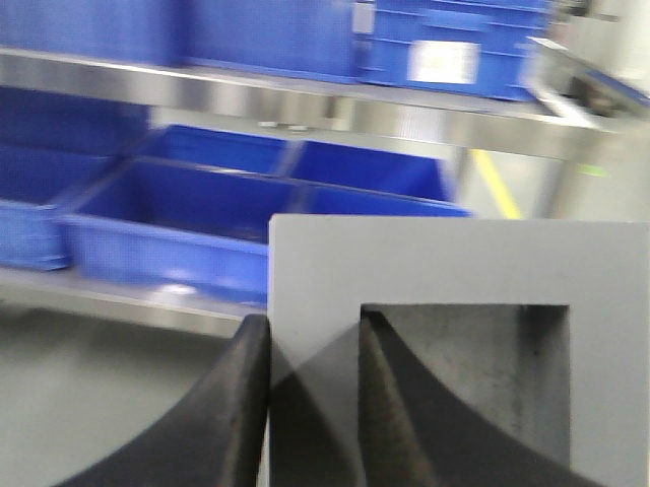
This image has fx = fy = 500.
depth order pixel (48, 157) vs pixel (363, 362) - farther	pixel (48, 157)
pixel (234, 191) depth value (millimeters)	1284
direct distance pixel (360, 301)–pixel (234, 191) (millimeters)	1193
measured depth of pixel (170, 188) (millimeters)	1306
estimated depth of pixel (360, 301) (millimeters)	114
